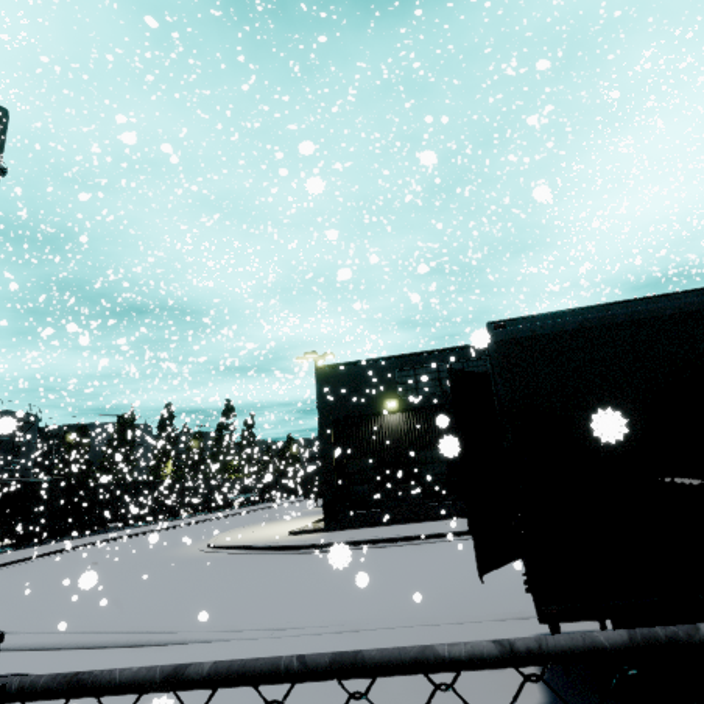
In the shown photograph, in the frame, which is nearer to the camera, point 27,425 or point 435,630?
point 435,630

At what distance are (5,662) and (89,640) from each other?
120 cm

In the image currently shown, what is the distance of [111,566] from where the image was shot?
2482 centimetres

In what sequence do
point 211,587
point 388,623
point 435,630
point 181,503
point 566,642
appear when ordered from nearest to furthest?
point 566,642
point 435,630
point 388,623
point 211,587
point 181,503

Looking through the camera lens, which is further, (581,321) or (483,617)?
(483,617)

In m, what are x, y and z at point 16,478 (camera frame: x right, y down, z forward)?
(-24.83, 9.26, 41.02)

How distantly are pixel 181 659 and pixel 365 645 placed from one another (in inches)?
110

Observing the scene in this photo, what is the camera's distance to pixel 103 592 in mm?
17404

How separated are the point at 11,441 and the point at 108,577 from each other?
48.3 meters

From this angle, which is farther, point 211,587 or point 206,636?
point 211,587

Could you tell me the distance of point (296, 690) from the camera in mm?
6384

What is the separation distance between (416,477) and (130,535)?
27.9 meters

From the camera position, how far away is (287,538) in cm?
2446

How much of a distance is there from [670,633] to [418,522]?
24.4 meters

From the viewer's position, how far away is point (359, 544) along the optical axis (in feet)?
65.6

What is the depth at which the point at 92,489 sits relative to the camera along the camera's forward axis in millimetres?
48441

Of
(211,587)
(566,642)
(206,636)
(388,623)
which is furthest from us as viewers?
(211,587)

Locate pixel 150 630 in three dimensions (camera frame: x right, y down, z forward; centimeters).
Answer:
(-364, 507, 1023)

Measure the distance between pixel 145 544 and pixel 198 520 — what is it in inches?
704

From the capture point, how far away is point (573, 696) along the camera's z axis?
516 cm

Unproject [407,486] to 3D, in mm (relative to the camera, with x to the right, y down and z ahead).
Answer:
(2792, 6294, 24347)

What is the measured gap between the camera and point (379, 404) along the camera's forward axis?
25.5 m

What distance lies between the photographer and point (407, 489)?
24316mm
